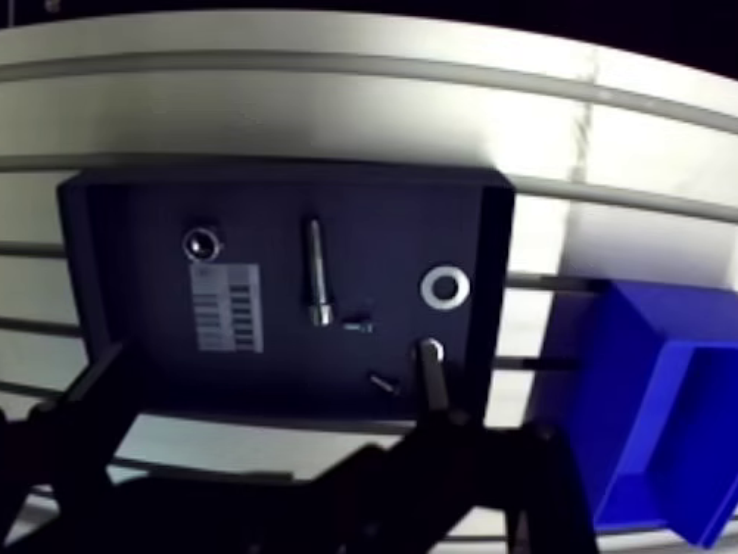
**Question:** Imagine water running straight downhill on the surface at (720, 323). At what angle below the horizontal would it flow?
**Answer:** 85 degrees

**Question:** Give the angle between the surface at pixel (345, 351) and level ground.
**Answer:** 0 degrees

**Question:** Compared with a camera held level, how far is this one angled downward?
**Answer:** 66 degrees

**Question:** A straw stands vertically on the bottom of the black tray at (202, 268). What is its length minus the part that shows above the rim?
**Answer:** 2.3 centimetres

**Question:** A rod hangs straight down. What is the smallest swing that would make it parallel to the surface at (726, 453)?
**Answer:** 8 degrees

